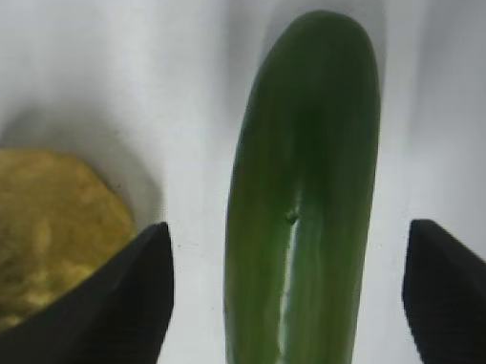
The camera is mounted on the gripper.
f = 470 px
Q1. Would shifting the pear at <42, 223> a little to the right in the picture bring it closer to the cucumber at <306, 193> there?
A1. Yes.

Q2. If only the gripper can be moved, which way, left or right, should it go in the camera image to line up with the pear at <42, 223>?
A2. Left.

